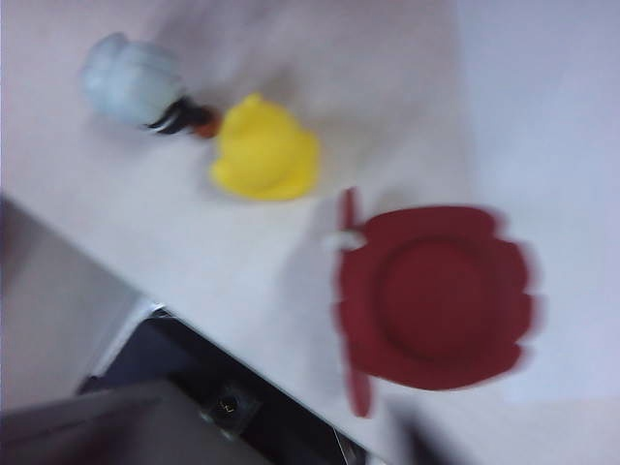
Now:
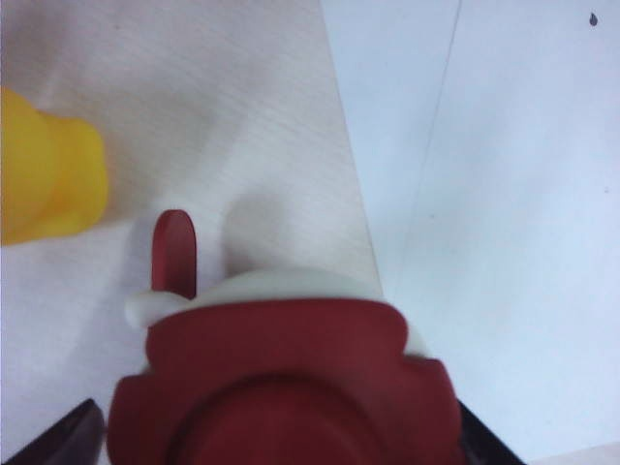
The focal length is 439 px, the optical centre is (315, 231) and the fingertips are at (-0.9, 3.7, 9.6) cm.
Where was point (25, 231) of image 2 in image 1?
[265, 190]
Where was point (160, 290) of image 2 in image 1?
[343, 229]
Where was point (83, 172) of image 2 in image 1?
[307, 159]
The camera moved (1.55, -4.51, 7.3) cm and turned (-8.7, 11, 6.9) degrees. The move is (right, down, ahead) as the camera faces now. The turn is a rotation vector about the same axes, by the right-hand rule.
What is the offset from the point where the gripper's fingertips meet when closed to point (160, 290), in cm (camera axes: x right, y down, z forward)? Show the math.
Same point in image 1: (343, 229)
Lens distortion: small
With the camera's turn undone = (343, 229) rotated by (8.7, -11, -6.9) degrees = (254, 163)
Parallax in y = 163 - 290 = -127 px
Pixels from centre = 163 - 231 = -68 px
Depth = (focal length × move down - pixels from centre × move ahead) / parallax = (439 × (-4.51) - (-68) × 7.3) / (-127) = (-1979.89 - (-496.4)) / (-127) = -1483.49 / (-127) = 11.7 cm
Right of the camera = (x - centre x) × depth / focal length = (160 - 315) × 11.7 / 439 = -4.1 cm
Down from the camera = (y - centre y) × depth / focal length = (290 - 231) × 11.7 / 439 = 1.6 cm
From the fingertips = (right, down, depth) - fingertips = (-4.1, 1.6, 11.7) - (-0.9, 3.7, 9.6) = (-3.2, -2.1, 2.1) cm
Is that point where the fingertips would close? no
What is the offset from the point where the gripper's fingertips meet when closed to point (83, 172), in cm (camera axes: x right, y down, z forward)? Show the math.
Same point in image 1: (307, 159)
Lens distortion: small
With the camera's turn undone = (307, 159) rotated by (8.7, -11, -6.9) degrees = (206, 92)
Parallax in x = 206 - 83 = 123 px
Pixels from centre = 206 - 315 = -109 px
Depth = (focal length × move right - pixels from centre × move ahead) / parallax = (439 × 1.55 - (-109) × 7.3) / 123 = (680.45 - (-795.7)) / 123 = 1476.15 / 123 = 12.0 cm
Right of the camera = (x - centre x) × depth / focal length = (83 - 315) × 12.0 / 439 = -6.3 cm
Down from the camera = (y - centre y) × depth / focal length = (172 - 231) × 12.0 / 439 = -1.6 cm
From the fingertips = (right, down, depth) - fingertips = (-6.3, -1.6, 12.0) - (-0.9, 3.7, 9.6) = (-5.4, -5.3, 2.4) cm
Is that point where the fingertips would close? no
